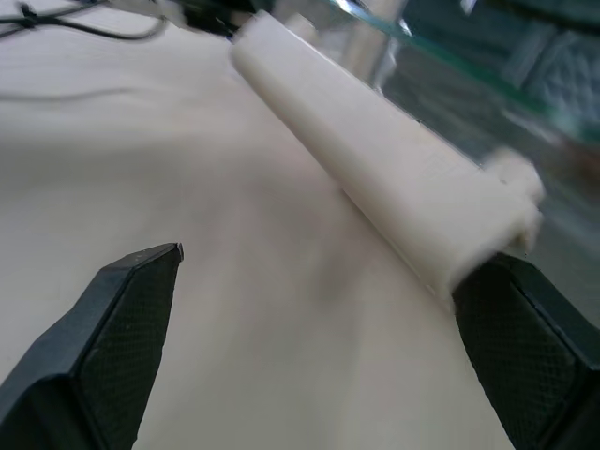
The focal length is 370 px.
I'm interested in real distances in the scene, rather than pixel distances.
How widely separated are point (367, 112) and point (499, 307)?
0.06m

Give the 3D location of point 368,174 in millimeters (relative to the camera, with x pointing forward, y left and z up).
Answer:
(90, -18, 12)

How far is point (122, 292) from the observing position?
68 mm

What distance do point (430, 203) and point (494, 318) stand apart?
0.087ft

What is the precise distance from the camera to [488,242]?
75 mm

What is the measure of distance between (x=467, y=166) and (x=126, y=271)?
0.08 m

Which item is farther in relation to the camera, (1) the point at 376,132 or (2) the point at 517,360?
(1) the point at 376,132

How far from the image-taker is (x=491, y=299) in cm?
7.5

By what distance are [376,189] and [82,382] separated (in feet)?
0.23

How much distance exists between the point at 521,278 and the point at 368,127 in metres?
0.05

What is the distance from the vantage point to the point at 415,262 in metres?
0.08

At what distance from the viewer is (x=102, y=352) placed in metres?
0.06

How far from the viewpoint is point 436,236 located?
7.8 cm

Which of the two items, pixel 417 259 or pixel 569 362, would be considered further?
pixel 417 259

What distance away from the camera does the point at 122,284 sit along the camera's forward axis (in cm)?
7.0

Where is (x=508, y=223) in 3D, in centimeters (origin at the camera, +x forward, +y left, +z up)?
(7.5, -4.4, 0.0)

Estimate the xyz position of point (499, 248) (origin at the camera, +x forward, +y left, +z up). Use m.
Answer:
(0.077, -0.043, -0.005)

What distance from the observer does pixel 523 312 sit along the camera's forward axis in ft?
0.22

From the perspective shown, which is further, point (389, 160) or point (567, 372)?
point (389, 160)

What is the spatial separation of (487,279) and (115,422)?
75 millimetres

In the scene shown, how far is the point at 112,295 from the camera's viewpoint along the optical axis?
0.220 ft
